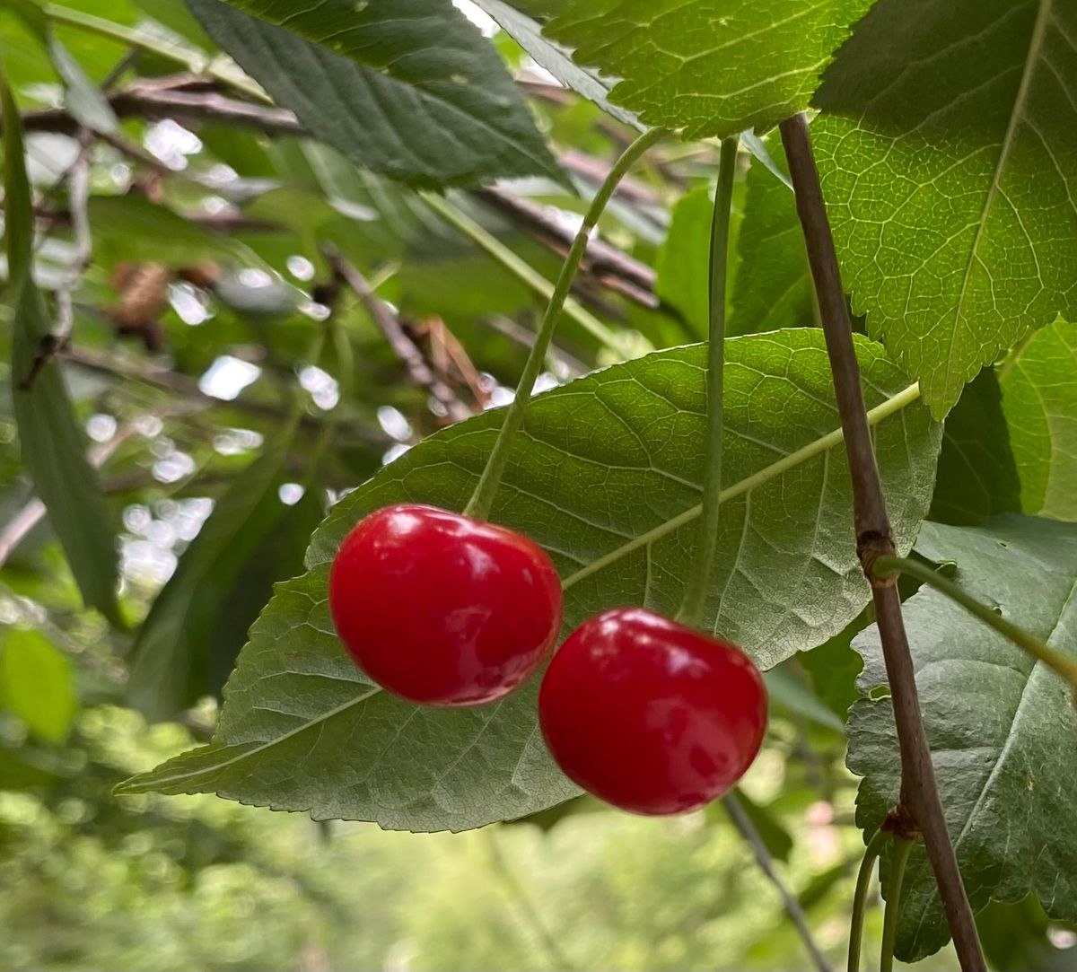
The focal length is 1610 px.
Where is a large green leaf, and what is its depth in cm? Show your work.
Location: (601, 556)
Edges: (129, 789), (905, 381)
Apparent size = sqrt((905 - 129)**2 + (789 - 381)**2) = 877 px
Physical size ~ 8.9 cm
Depth = focal length * physical size / apparent size = 1610 * 8.9 / 877 = 16.3 cm
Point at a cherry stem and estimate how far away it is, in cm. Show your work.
Location: (712, 398)
Edges: (699, 623), (733, 135)
Apparent size = sqrt((733 - 699)**2 + (623 - 135)**2) = 489 px
Physical size ~ 4.1 cm
Depth = focal length * physical size / apparent size = 1610 * 4.1 / 489 = 13.5 cm
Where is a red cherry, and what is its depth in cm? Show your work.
Location: (443, 603)
Edges: (329, 571), (556, 638)
Apparent size = sqrt((556 - 329)**2 + (638 - 571)**2) = 237 px
Physical size ~ 2.0 cm
Depth = focal length * physical size / apparent size = 1610 * 2.0 / 237 = 13.6 cm
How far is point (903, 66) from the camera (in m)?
0.138
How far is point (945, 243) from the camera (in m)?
0.149
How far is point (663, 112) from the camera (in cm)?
14.1
